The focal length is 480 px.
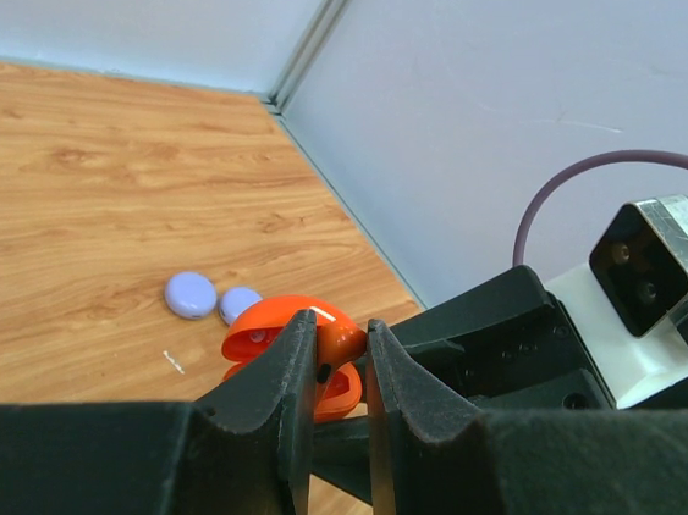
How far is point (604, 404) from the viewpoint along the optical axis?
0.161 meters

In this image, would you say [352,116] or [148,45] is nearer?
[148,45]

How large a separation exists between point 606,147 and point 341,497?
0.517 meters

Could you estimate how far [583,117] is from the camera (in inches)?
23.99

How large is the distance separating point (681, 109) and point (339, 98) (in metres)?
0.507

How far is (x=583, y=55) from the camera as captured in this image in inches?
23.59

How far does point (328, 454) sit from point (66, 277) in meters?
0.341

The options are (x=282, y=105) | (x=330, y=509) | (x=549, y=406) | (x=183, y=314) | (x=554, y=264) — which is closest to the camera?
(x=549, y=406)

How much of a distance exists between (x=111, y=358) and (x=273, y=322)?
0.288 meters

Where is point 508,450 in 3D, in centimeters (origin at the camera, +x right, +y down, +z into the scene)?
(1.1, 1.3, 3.2)

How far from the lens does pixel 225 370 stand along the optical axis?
17.26 inches

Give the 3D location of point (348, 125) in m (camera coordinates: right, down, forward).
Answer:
(0.008, -0.231, 0.838)

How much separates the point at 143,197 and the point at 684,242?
0.500 m

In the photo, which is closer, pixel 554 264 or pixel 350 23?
pixel 554 264

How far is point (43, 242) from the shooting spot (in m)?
0.419

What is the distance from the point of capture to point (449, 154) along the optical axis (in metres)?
0.732

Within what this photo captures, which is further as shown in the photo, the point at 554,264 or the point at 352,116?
the point at 352,116

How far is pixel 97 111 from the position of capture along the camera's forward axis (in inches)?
22.59

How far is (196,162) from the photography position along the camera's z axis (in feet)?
2.030

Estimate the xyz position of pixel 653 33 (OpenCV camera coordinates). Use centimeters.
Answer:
(35.8, -25.9, 55.2)

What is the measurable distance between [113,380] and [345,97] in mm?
622

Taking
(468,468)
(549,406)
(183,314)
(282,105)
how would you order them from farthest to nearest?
(282,105) > (183,314) > (549,406) > (468,468)

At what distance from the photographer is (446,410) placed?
0.257 ft
